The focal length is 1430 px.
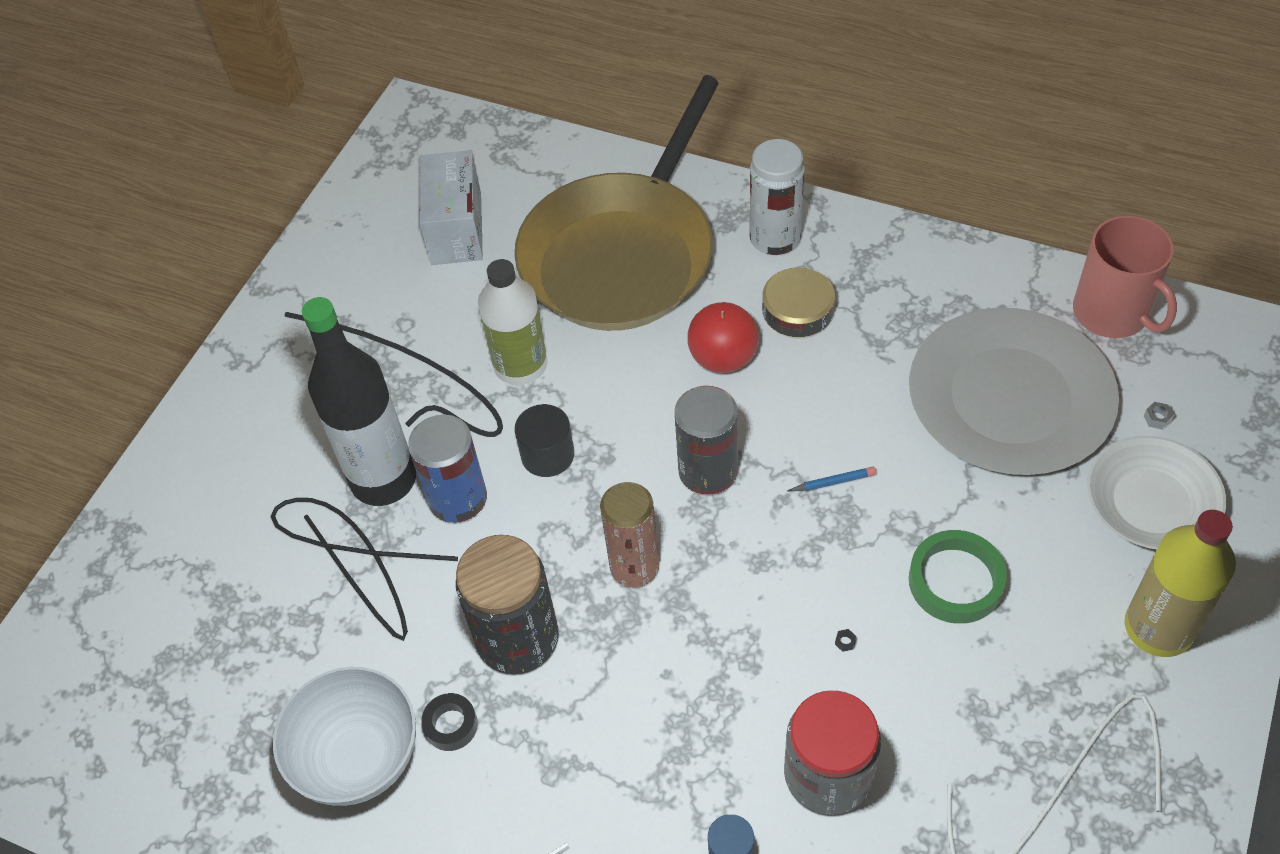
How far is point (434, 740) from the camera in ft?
4.622

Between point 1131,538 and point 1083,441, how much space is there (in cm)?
13.0

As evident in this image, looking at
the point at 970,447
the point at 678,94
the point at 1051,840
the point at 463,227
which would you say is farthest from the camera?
the point at 678,94

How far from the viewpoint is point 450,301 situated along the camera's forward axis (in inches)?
68.78

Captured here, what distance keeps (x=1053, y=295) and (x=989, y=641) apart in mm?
467

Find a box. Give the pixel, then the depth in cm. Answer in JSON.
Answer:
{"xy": [450, 207], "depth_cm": 172.8}

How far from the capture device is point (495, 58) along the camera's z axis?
2.896m

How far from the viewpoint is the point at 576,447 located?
161.6cm

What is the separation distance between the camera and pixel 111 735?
1.452 meters

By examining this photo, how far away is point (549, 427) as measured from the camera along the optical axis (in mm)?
1564

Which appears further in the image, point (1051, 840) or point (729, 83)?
point (729, 83)

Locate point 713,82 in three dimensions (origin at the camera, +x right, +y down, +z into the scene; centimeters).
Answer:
(9.4, -44.2, 183.3)

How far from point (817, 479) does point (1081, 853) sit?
1.527 ft

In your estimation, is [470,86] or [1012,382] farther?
[470,86]

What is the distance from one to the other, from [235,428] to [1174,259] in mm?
1666

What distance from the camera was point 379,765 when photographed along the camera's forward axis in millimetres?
1413

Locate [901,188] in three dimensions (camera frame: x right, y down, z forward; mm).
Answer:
(482, -440, 2633)

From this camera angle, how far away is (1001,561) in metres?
1.477

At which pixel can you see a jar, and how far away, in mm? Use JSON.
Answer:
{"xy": [831, 752], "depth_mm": 1285}
